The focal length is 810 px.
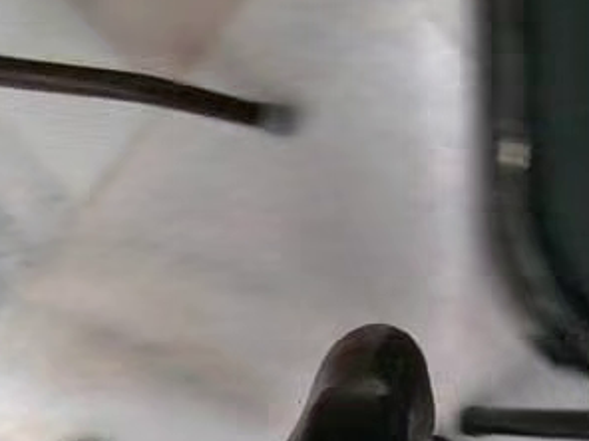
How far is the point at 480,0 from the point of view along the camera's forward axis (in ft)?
0.82

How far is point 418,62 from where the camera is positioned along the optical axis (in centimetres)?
69.0

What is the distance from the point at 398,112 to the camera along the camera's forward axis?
0.68m

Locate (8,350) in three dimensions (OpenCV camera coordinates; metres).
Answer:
(-0.236, 0.111, 0.716)

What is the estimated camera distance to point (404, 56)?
69.4 centimetres

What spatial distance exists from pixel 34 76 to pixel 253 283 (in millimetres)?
221

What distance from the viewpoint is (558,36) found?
9.21 inches

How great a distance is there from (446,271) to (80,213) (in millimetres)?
315

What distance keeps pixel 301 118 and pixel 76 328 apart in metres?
0.26

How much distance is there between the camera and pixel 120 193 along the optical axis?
722 mm

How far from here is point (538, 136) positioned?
0.23 metres

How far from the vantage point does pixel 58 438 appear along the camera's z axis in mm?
692

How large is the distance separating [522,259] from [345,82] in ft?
1.61

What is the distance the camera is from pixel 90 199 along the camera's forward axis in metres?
0.73

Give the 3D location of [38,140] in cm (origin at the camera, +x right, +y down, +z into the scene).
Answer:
(-21.6, -6.7, 75.3)

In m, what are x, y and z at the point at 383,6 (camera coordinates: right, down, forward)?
(0.079, -0.184, 0.713)

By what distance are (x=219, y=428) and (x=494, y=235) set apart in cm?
47.3
